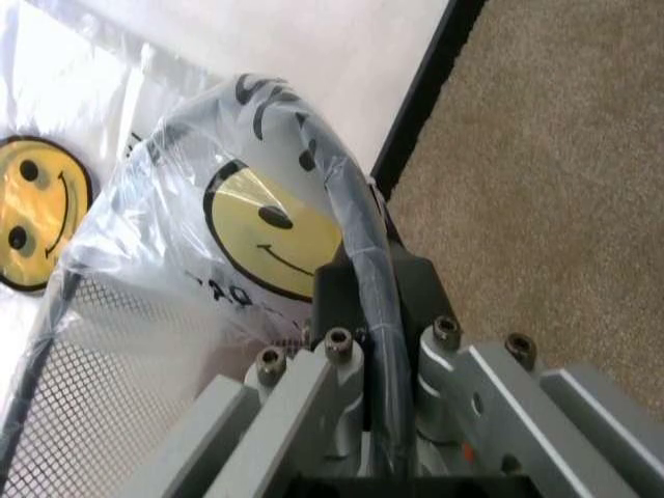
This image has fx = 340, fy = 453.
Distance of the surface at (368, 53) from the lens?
41.8 centimetres
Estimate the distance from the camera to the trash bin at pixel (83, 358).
19.0 centimetres
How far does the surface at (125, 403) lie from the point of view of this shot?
19.8 centimetres
